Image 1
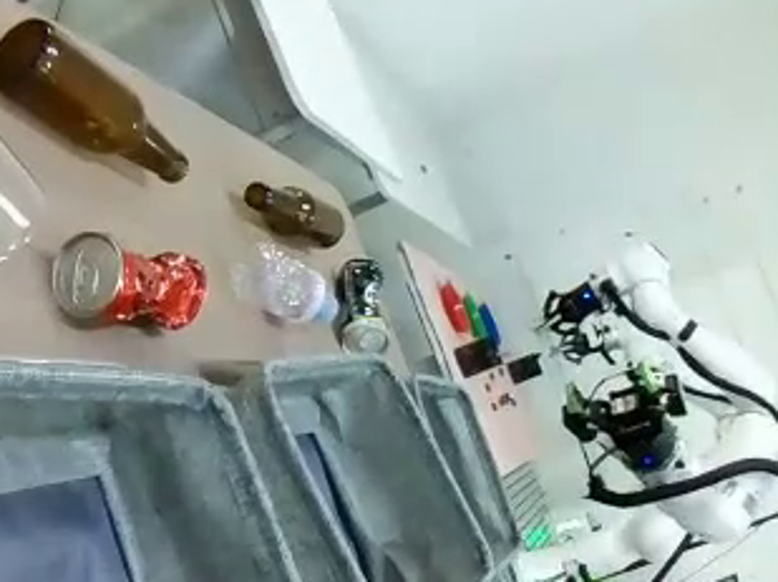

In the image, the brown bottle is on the left.
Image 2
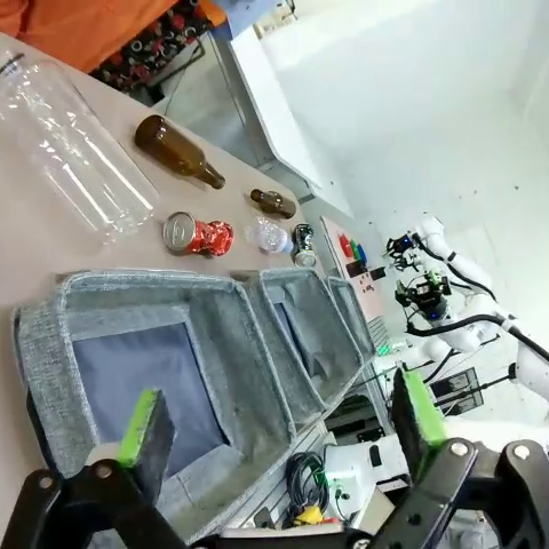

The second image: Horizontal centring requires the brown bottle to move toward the right.
